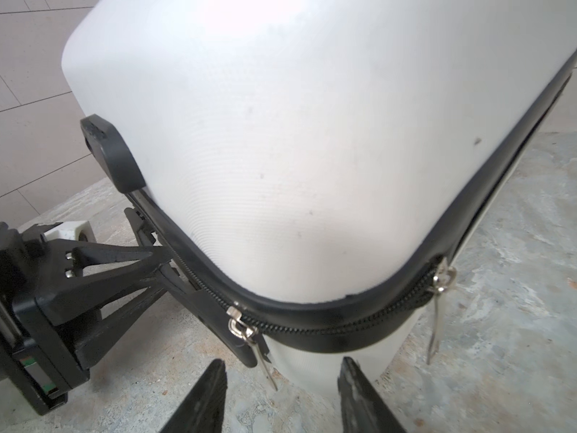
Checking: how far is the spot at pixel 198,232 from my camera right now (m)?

0.095 metres.

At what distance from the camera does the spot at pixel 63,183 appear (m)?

0.553 metres.

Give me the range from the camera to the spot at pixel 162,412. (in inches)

6.5 inches.

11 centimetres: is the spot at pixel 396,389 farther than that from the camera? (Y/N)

Y.

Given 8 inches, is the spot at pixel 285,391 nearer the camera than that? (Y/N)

Y.

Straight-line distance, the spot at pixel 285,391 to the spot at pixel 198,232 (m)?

0.135 metres.

